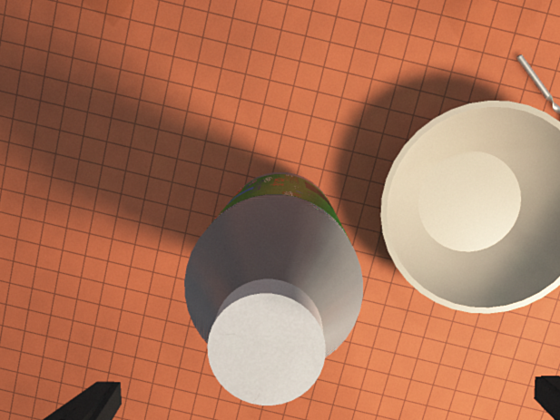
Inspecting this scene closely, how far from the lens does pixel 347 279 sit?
0.177 m

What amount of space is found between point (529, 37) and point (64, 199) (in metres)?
0.272

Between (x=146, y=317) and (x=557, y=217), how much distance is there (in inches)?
9.27

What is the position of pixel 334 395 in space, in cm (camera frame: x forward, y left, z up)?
(32.4, -3.3, -11.1)

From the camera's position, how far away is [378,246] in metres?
0.309

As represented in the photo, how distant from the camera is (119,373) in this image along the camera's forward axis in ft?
1.065

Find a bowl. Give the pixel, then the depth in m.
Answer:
(480, 207), 0.301 m

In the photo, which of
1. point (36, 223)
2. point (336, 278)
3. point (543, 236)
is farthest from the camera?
point (36, 223)

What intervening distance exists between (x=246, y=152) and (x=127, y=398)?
16.6 centimetres

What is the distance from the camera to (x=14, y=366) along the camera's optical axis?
325 millimetres

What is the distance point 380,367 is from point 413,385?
23 mm

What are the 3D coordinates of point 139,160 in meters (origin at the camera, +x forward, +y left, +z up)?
(0.305, 0.079, 0.028)

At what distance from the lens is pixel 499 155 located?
0.295m

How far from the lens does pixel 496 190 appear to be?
299 mm

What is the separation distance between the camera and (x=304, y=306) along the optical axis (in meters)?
0.136

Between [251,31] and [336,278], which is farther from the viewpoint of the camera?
[251,31]

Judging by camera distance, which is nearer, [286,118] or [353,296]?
[353,296]

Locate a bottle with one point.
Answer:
[273, 315]

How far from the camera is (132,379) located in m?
0.325
